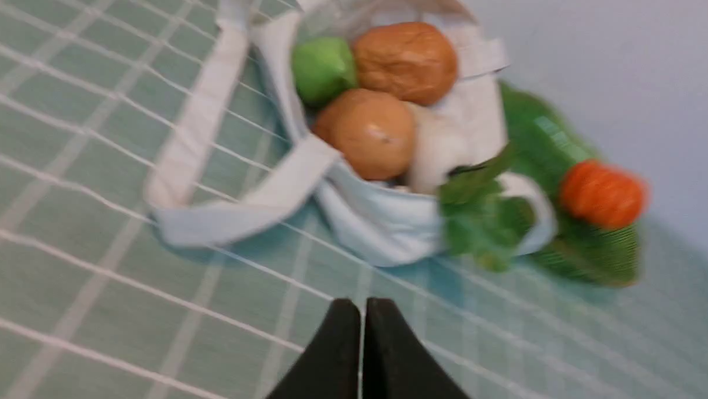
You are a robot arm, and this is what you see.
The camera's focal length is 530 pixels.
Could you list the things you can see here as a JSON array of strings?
["cloth bag with a strap", "round brown items", "green rounded item", "pale rounded item", "green leaves", "red-orange item", "large flat green item", "surface with a grid of pale lines", "dark gripper"]
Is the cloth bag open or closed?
The bag is open, with the items inside it showing.
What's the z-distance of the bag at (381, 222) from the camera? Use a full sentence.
The distance between the lens and the bag at (381, 222) is 313 mm.
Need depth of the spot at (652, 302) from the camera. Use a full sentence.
The spot at (652, 302) appears at a camera distance of 620 mm.
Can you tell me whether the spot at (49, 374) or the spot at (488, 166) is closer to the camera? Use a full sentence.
In the depth comparison of the spot at (49, 374) and the spot at (488, 166), the closer one is the spot at (49, 374).
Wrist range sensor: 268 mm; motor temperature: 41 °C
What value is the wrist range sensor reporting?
The wrist range sensor is reporting 268 mm.
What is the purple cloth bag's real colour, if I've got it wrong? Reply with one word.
White
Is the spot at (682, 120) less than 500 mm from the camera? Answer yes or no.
no
